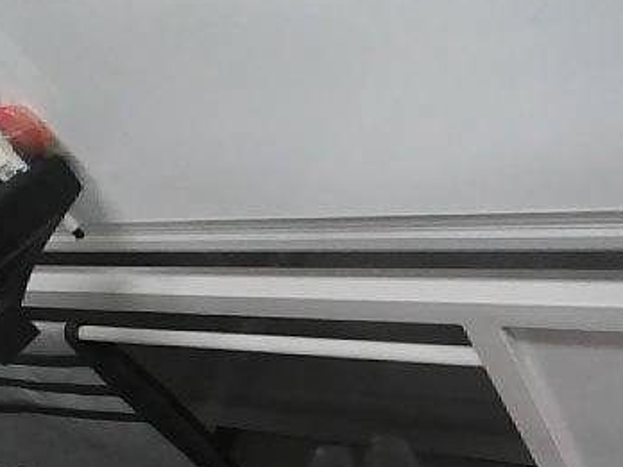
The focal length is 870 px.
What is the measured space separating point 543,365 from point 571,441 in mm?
77

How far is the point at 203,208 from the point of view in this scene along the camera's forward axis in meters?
0.412

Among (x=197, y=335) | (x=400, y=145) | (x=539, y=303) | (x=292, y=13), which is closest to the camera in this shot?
(x=292, y=13)

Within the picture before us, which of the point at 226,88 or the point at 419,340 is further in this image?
the point at 419,340

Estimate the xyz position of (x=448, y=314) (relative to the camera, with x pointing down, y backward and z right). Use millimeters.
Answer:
(37, -397, 63)

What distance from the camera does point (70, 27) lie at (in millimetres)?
349

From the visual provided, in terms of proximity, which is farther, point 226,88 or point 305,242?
point 305,242

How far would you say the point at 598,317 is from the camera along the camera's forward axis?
36.0 centimetres

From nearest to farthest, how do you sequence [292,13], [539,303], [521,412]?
1. [292,13]
2. [539,303]
3. [521,412]

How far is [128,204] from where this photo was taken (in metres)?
0.434

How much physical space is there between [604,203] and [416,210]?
0.252ft

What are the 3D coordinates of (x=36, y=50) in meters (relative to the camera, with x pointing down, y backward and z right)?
(-0.073, -0.367, -0.110)

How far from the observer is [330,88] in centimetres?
32.3

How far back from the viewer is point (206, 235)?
426 mm

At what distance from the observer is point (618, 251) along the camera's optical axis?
347mm

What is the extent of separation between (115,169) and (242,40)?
12.0 cm

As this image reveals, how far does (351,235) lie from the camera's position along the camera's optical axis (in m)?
0.379

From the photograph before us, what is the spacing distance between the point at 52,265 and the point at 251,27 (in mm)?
284

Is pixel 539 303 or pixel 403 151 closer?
pixel 403 151

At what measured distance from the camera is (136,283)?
50.4 centimetres

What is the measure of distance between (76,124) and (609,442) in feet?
1.038

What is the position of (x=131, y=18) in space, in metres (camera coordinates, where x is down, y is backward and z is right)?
(-0.079, -0.334, -0.066)

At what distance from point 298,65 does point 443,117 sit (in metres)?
0.056
